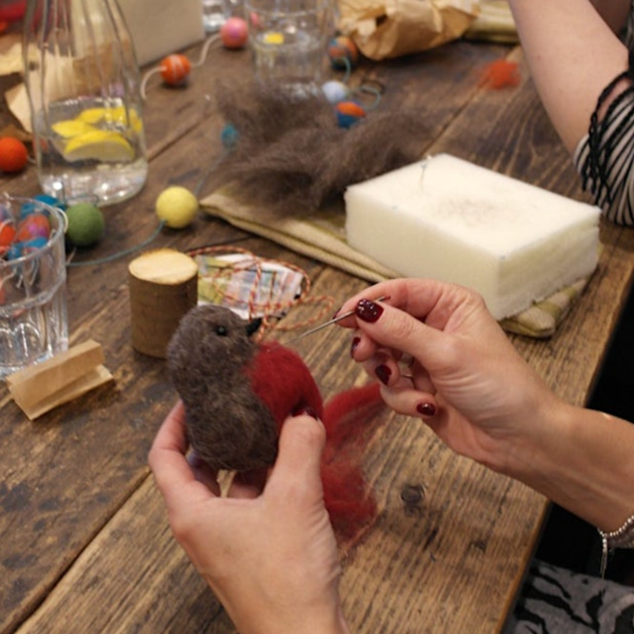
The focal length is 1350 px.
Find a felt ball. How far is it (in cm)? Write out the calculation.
Pixel: (177, 206)
Edge pixels: (164, 190), (189, 223)
Size in pixels = √((189 − 164)² + (223 − 190)²) = 41 px
Real size ≈ 3.0 cm
Depth = focal length × real size ÷ size in pixels = 1350 × 3.0 ÷ 41 = 98.8 cm
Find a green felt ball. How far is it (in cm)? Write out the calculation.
Pixel: (84, 224)
Edge pixels: (83, 202), (85, 246)
Size in pixels = √((85 − 83)² + (246 − 202)²) = 44 px
Real size ≈ 3.0 cm
Depth = focal length × real size ÷ size in pixels = 1350 × 3.0 ÷ 44 = 92.0 cm
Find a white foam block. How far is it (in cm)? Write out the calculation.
Pixel: (473, 230)
Edge pixels: (346, 203), (597, 257)
Size in pixels = √((597 − 346)² + (257 − 203)²) = 257 px
Real size ≈ 17.3 cm
Depth = focal length × real size ÷ size in pixels = 1350 × 17.3 ÷ 257 = 90.9 cm
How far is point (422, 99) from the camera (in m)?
1.171
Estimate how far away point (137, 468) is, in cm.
75.7
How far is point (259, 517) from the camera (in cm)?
63.9
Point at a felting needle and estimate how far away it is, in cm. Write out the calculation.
Pixel: (331, 321)
Edge pixels: (292, 340), (384, 296)
Size in pixels = √((384 − 292)² + (340 − 296)²) = 102 px
Real size ≈ 5.6 cm
Depth = focal length × real size ÷ size in pixels = 1350 × 5.6 ÷ 102 = 74.1 cm
